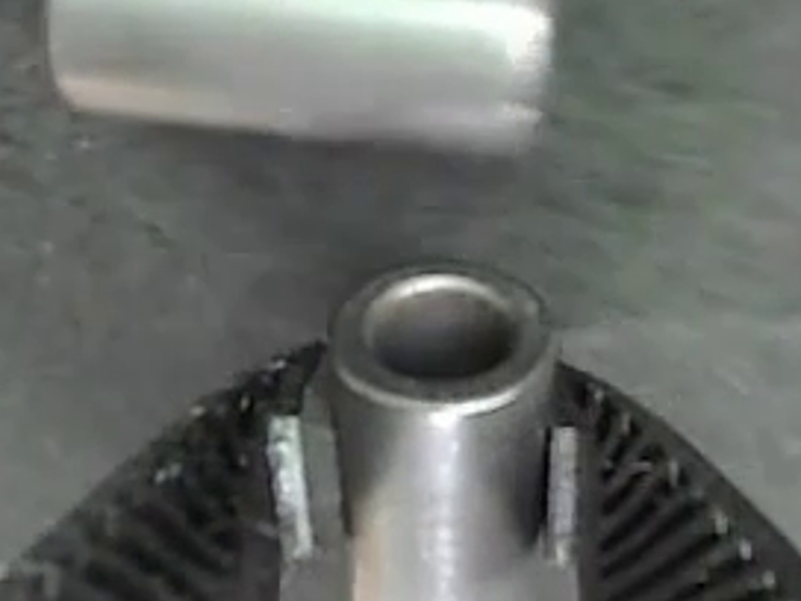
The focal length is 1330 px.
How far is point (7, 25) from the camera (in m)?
0.122
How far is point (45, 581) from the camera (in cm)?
9.6
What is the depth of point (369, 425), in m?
0.115
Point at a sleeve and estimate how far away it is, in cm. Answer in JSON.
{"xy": [443, 475], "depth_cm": 11.6}
